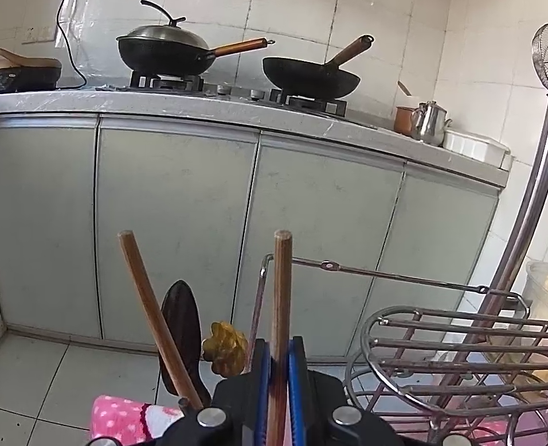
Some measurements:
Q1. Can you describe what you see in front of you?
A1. A tiled kitchen with two dark pans on a stove along a counter with pale cabinets, and, closer up, wooden sticks or handles, a dark utensil and a metal wire rack near your gripper.

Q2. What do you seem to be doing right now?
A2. Handling a wooden-handled utensil by a rack

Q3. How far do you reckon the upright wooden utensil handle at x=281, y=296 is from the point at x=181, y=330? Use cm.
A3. 4.6 cm

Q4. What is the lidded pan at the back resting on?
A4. A stove burner

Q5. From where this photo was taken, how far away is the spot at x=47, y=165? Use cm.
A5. 75.5 cm

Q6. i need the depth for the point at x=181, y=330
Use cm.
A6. 12.8 cm

